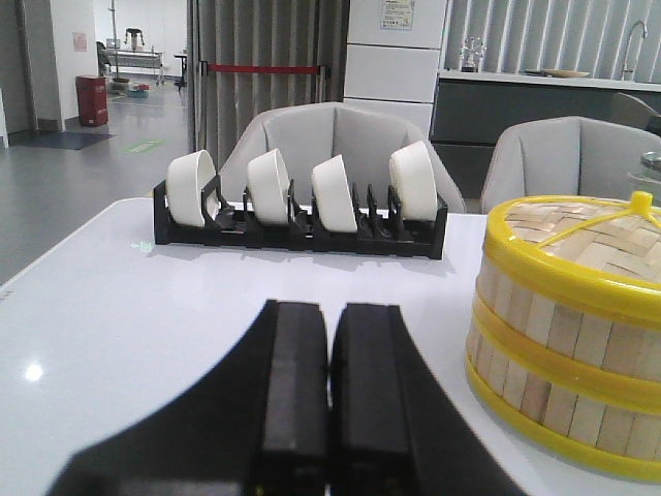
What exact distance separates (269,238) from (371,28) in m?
2.650

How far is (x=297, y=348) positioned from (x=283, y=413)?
0.057 feet

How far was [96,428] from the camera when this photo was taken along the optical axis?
1.196ft

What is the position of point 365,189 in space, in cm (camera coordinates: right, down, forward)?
(6.9, -7.3, 103.8)

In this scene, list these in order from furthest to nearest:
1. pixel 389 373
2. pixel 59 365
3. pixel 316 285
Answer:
pixel 316 285
pixel 59 365
pixel 389 373

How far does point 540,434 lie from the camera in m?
0.374

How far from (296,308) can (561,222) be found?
344 mm

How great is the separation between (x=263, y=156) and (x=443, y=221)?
10.76 inches

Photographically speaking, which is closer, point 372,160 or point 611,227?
point 611,227

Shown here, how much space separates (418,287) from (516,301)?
9.85 inches

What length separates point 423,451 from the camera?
0.242 feet

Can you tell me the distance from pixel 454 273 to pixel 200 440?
633 millimetres

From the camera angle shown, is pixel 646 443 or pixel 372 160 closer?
pixel 646 443

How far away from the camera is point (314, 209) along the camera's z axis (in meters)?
0.725

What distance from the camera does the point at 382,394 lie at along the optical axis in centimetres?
8.5

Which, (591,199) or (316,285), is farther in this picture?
(316,285)

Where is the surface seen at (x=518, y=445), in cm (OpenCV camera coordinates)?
(13.9, 16.3, 37.8)

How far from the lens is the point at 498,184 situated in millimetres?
1015

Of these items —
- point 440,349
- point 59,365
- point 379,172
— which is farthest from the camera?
point 379,172

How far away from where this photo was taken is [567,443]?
363 mm

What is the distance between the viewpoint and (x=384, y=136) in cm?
103.7

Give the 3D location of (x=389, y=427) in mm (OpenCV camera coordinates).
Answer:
(9, 31, 78)

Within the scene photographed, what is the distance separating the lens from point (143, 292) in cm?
56.5
